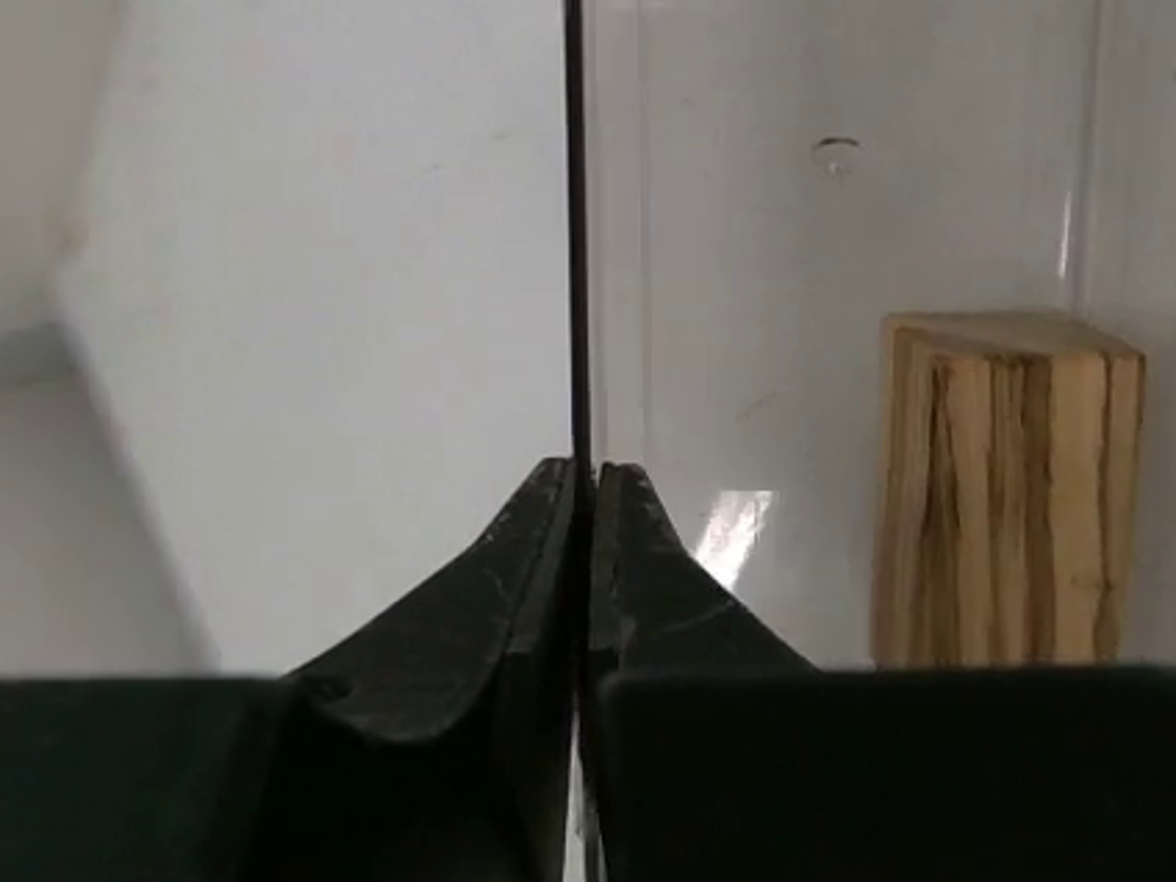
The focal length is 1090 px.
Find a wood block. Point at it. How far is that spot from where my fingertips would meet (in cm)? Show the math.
Where the fingertips would meet: pixel (586, 480), depth ≈ 14.9 cm
Wood block: pixel (1013, 409), depth ≈ 14.6 cm
Ahead = object depth - fingertip depth = 14.6 - 14.9 = -0.3 cm
Right of the fingertips ≈ 5.8 cm
Down from the fingertips ≈ -1.0 cm
Distance = √(ahead² + right² + down²) = √((-0.3)² + 5.8² + (-1.0)²) = 5.9 cm
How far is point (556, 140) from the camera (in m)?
0.256
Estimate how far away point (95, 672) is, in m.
0.584
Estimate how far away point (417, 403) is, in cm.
32.7
